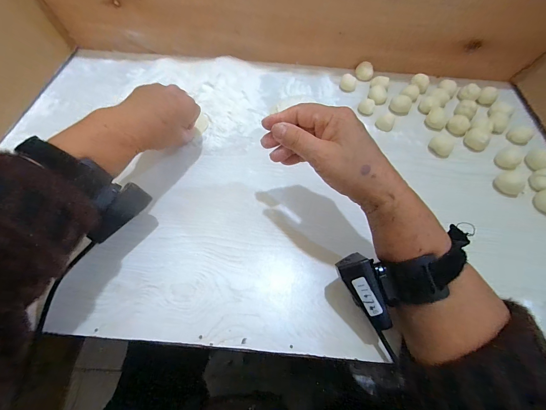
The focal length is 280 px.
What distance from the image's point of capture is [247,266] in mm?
326

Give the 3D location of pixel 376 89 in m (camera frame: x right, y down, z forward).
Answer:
(0.170, -0.191, 0.458)

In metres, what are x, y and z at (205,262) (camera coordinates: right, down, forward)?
(-0.079, 0.068, 0.326)

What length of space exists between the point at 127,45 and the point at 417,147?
526 mm

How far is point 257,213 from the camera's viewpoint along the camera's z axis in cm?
35.9

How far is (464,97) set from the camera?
18.22 inches

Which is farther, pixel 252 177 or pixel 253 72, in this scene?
pixel 253 72

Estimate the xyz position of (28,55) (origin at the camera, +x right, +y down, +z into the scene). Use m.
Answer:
(-0.411, -0.250, 0.465)

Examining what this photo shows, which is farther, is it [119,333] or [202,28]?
[202,28]

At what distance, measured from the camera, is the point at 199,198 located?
1.214 feet

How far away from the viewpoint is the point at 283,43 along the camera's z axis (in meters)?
0.48

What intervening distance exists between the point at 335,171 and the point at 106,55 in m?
0.50

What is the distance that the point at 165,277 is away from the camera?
0.32 metres

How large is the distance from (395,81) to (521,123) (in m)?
0.20

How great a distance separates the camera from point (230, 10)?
17.34 inches

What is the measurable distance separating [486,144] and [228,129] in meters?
0.38

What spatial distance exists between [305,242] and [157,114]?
22.6cm

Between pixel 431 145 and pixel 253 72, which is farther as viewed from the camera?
pixel 253 72

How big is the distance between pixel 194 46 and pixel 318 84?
0.761 ft

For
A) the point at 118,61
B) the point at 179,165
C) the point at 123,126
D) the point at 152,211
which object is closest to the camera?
the point at 123,126

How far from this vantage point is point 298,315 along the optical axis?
0.30 metres

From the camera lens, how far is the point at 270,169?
390 millimetres

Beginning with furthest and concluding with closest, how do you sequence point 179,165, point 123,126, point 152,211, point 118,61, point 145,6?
point 118,61 > point 145,6 > point 179,165 > point 152,211 > point 123,126
